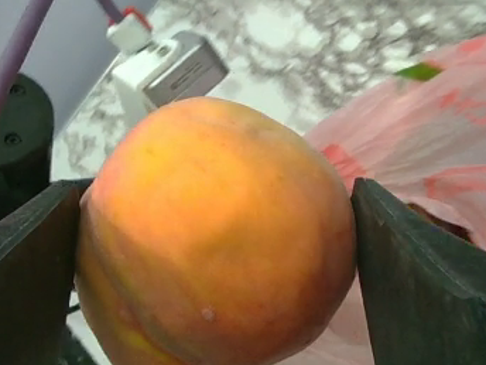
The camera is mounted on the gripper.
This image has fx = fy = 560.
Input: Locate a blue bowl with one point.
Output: I don't see any blue bowl in this image.
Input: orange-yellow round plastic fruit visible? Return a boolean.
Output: true
